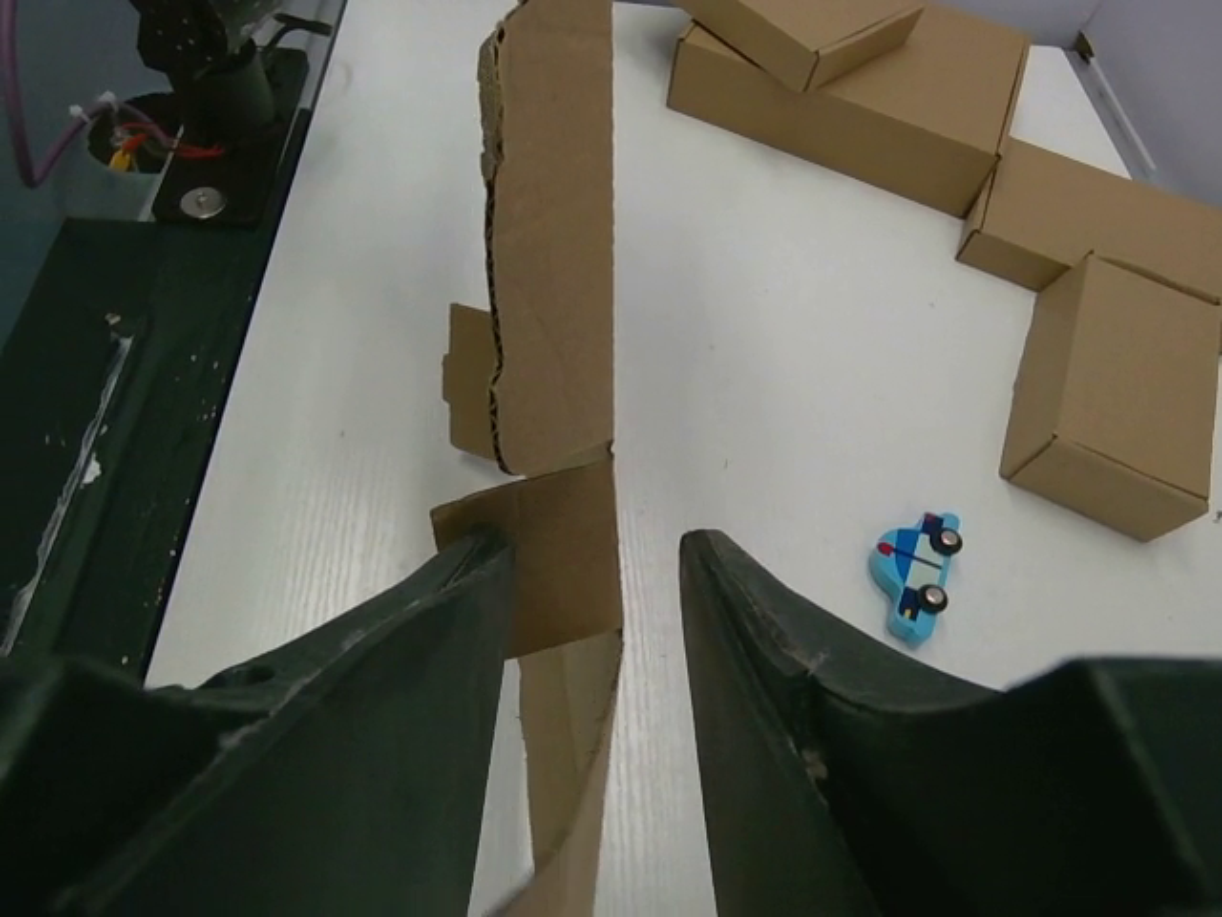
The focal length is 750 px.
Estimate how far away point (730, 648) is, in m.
0.10
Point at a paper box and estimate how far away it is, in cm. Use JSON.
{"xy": [554, 230], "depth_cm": 12.2}
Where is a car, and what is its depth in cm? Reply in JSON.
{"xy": [917, 570], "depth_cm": 41.5}
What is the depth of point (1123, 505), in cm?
44.4
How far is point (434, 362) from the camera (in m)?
0.47
